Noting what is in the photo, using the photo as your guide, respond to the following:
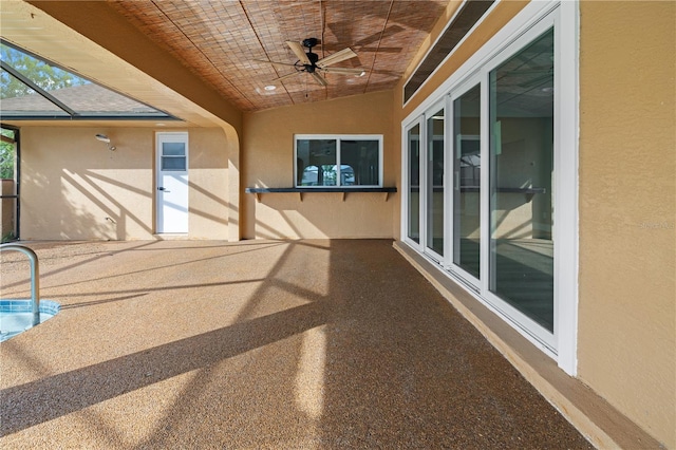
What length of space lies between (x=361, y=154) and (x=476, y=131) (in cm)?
384

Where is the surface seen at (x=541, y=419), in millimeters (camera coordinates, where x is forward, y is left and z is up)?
(1308, -832, -797)

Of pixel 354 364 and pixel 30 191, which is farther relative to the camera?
pixel 30 191

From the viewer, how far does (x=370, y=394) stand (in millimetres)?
1507

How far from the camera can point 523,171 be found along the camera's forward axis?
6.82 ft

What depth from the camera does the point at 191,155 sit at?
6367 mm

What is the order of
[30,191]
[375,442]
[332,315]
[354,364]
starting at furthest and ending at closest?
[30,191] > [332,315] > [354,364] > [375,442]

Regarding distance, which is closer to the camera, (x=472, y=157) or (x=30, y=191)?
(x=472, y=157)

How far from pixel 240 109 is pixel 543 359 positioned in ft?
20.0

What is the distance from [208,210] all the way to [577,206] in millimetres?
6195

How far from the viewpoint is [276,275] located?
12.4 ft

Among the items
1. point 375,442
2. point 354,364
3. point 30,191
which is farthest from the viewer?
point 30,191

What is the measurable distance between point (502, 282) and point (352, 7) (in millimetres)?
2973

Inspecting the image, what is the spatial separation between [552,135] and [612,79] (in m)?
0.46

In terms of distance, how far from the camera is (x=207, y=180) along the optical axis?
6.40 meters

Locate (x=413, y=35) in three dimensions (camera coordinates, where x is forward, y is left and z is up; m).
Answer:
(4.01, -0.95, 2.38)

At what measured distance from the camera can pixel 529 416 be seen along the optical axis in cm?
133

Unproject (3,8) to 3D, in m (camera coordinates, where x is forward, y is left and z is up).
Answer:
(2.29, 2.39, 1.55)

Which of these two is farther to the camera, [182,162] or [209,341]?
[182,162]

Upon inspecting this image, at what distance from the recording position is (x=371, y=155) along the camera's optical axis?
644cm

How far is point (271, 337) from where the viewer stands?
214 cm

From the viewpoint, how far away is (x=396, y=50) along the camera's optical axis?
4.40m

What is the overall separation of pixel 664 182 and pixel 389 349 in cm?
149
